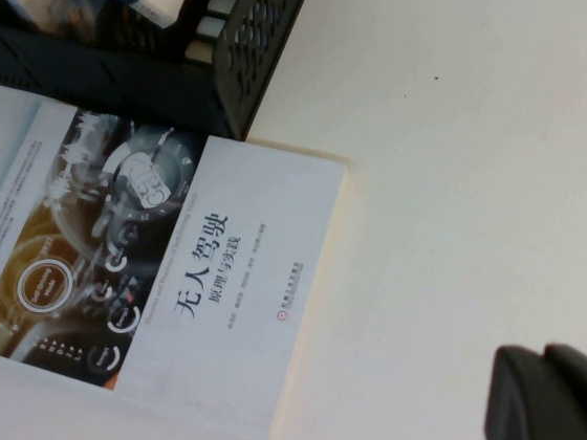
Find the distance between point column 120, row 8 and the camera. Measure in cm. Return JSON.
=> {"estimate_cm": 42.7}
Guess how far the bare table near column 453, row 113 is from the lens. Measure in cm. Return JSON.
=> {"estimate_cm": 46.7}
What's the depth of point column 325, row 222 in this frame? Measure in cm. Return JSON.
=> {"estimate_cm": 43.5}
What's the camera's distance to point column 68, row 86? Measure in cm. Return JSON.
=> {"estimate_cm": 47.4}
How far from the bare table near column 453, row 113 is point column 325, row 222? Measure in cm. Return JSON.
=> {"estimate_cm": 12.7}
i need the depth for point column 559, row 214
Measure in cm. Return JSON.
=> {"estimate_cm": 43.0}
